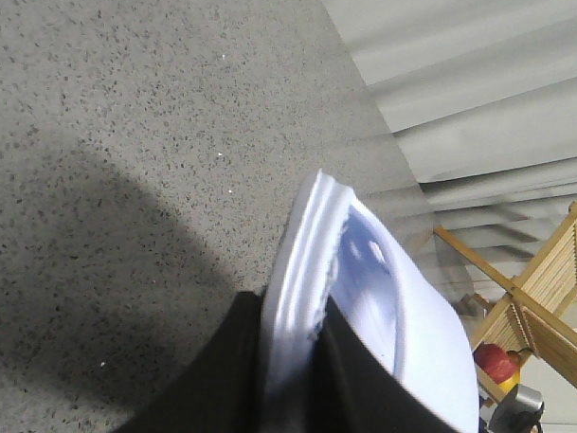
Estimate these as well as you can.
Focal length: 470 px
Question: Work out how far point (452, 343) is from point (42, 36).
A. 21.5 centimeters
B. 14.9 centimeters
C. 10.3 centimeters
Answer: A. 21.5 centimeters

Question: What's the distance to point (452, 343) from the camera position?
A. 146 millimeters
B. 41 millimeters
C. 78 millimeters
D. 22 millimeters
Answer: A. 146 millimeters

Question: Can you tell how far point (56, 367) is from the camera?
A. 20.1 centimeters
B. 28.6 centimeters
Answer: A. 20.1 centimeters

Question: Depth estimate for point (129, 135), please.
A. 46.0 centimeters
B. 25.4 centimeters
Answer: B. 25.4 centimeters

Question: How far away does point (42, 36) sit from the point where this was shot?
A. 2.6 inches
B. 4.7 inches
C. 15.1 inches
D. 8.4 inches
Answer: D. 8.4 inches

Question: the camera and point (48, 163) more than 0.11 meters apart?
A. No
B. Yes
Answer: B. Yes

